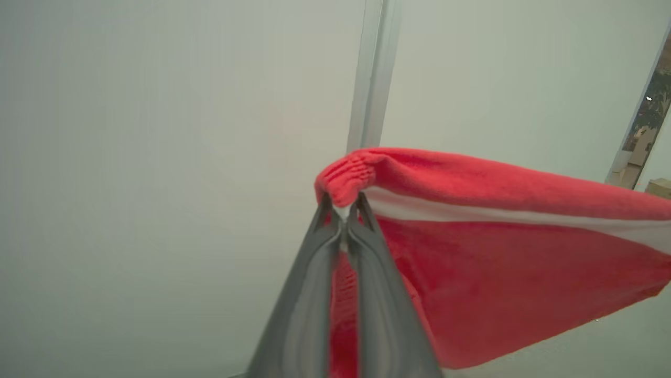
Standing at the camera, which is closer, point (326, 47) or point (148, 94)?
point (148, 94)

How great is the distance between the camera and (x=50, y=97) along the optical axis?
1.050 ft

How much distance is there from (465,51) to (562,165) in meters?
0.57

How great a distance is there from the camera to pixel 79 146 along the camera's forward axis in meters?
0.35

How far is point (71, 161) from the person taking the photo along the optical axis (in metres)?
0.35

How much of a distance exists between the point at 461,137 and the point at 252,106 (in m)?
0.47

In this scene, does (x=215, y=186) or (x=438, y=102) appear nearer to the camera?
(x=215, y=186)

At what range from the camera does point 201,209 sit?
44.1 cm

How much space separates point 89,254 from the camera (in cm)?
40.2

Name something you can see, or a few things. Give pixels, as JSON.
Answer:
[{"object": "garment", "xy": [498, 273]}]

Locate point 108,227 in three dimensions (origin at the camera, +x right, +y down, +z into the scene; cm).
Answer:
(-36.5, 7.6, 39.9)

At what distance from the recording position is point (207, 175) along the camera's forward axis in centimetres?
42.6

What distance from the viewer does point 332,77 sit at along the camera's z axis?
0.45 meters

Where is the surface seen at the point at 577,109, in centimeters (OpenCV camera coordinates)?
(71.7, -20.9, 72.7)

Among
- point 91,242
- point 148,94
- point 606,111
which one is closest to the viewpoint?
point 148,94

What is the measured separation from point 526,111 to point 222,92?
2.347 ft

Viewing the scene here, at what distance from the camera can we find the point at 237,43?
378 mm

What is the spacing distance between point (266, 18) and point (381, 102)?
0.805 ft
